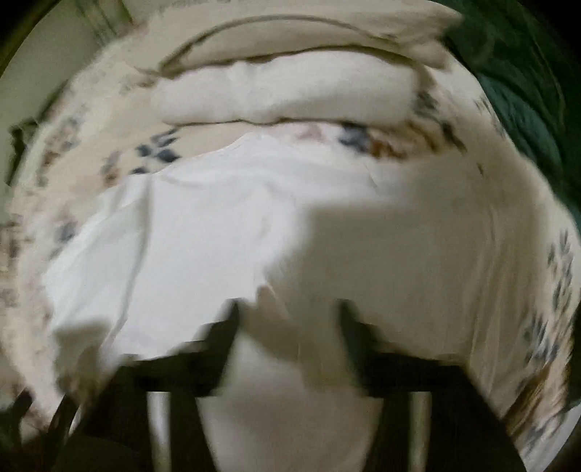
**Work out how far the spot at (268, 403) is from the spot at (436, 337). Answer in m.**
0.085

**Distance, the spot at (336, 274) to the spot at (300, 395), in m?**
0.056

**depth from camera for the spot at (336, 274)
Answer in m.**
0.095

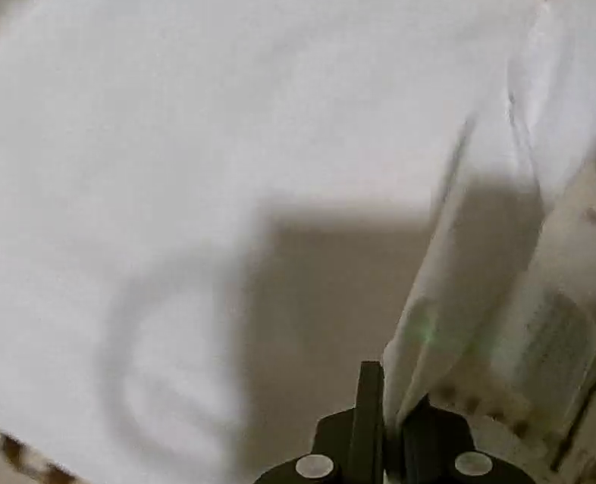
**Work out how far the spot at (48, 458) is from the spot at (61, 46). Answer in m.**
0.173

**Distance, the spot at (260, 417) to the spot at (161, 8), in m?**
0.177

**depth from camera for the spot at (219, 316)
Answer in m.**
0.179

